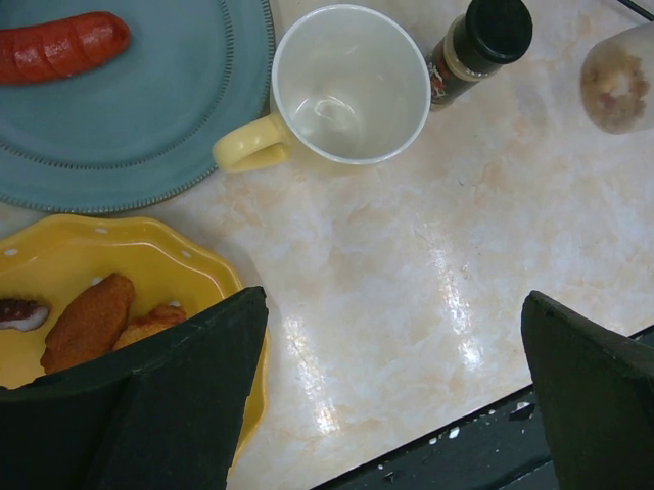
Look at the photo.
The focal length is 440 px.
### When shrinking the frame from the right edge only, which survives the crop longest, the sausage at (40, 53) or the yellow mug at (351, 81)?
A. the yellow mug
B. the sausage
B

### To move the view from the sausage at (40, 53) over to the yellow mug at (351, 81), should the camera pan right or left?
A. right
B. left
A

